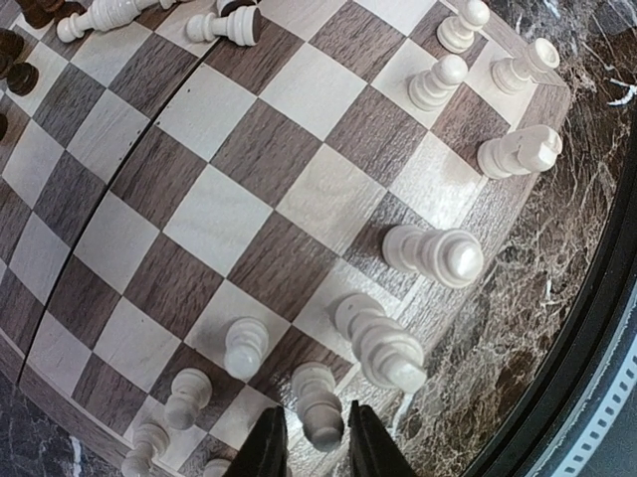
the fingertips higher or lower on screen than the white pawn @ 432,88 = Lower.
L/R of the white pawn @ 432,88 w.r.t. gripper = Right.
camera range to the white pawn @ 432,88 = 11 centimetres.
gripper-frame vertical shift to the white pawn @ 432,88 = 9 centimetres up.
